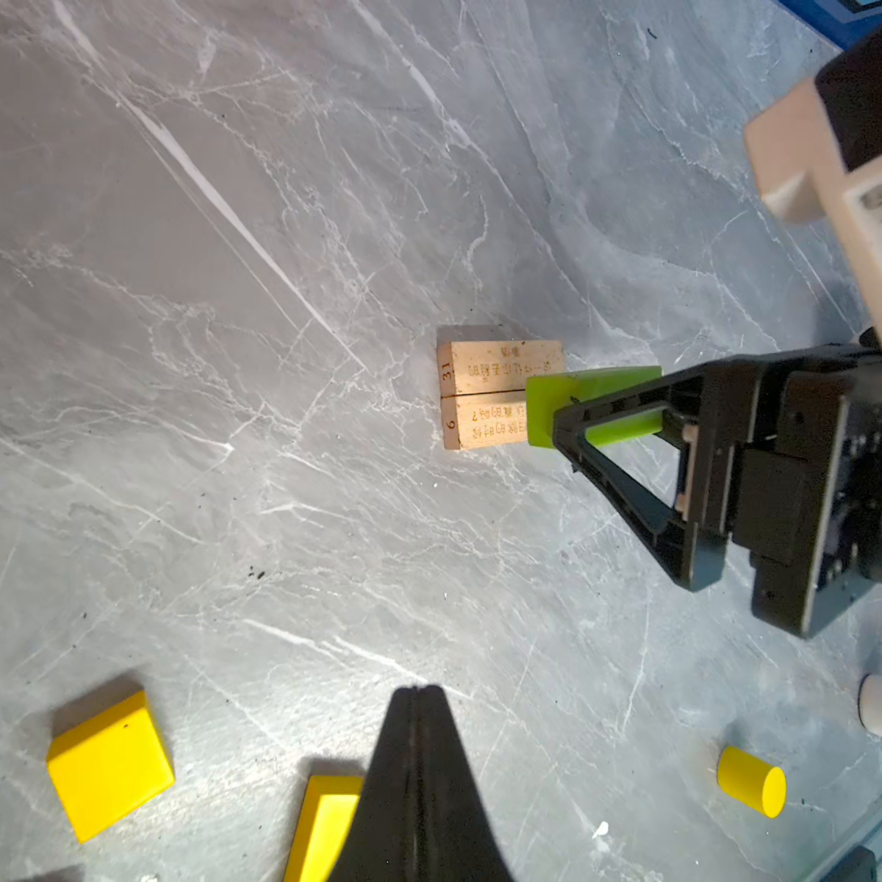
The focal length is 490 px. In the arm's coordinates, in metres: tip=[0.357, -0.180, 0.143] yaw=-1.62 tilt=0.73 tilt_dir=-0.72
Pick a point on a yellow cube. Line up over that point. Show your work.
Yellow cube: pixel (111, 769)
Going straight down, the gripper lands at: (261, 587)
Offset right in the picture ≈ -0.052 m
Offset up in the picture ≈ -0.049 m
Picture right, in the arm's axes = (cos(yaw), sin(yaw)) = (cos(-1.62), sin(-1.62)) = (-0.049, -0.999)
Picture up, in the arm's axes = (-sin(yaw), cos(yaw)) = (0.999, -0.049)
Move = offset right × picture right + offset up × picture up = -0.052 × (-0.049, -0.999) + (-0.049) × (0.999, -0.049) = (-0.046, 0.054) m
Target = tip + move = (0.357, -0.180) + (-0.046, 0.054) = (0.311, -0.126) m
Length of the move = √((-0.046)² + 0.054²) = 0.071 m
Lined up before moving (within 0.02 m)? 0.071 ≥ 0.02, so no
